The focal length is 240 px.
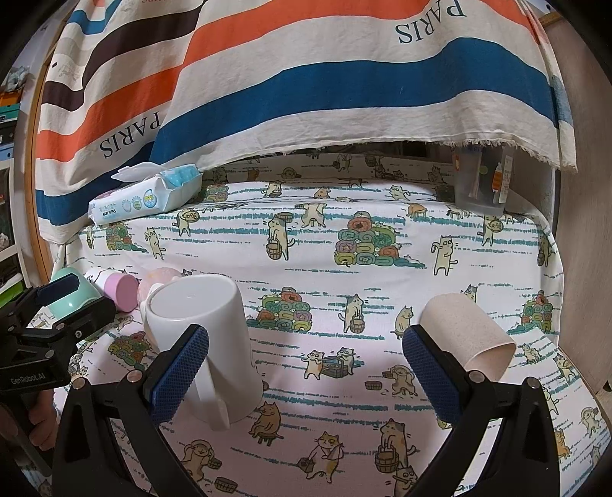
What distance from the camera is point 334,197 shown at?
0.302 m

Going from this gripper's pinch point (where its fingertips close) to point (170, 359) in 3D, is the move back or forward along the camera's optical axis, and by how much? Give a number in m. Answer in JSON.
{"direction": "back", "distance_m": 0.056}

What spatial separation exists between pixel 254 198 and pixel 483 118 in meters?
0.307

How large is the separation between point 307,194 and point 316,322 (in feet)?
0.568

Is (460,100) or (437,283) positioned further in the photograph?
(437,283)

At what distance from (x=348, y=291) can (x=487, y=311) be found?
0.683ft

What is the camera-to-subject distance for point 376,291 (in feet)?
0.906

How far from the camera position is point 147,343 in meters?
0.248

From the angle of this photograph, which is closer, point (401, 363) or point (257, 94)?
point (401, 363)

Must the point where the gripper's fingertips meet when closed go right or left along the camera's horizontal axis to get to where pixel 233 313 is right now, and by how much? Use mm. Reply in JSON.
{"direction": "left", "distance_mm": 50}

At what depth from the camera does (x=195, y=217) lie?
0.277 m

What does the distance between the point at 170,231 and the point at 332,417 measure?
0.299m

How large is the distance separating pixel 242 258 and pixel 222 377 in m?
0.166

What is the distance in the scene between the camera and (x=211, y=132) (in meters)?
0.307

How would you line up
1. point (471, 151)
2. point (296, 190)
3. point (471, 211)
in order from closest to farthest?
1. point (471, 151)
2. point (471, 211)
3. point (296, 190)

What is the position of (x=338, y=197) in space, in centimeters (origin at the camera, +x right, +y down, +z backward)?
(4.3, -8.2, -30.6)

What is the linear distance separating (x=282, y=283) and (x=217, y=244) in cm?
9.7

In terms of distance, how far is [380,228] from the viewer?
0.249 meters

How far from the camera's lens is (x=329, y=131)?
0.250 metres

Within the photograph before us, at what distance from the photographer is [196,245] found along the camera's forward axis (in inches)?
11.32

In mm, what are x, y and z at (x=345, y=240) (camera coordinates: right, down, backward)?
(44, -19, -259)

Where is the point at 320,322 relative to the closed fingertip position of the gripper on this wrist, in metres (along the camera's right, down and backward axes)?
(0.017, 0.046, -0.164)

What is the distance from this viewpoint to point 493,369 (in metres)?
0.152

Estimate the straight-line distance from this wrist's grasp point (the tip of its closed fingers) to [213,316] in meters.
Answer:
0.059

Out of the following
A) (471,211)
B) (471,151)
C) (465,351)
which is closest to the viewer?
(465,351)

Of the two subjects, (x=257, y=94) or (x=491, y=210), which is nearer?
(x=491, y=210)

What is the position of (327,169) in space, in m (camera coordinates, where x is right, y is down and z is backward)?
(0.038, -0.154, -0.385)
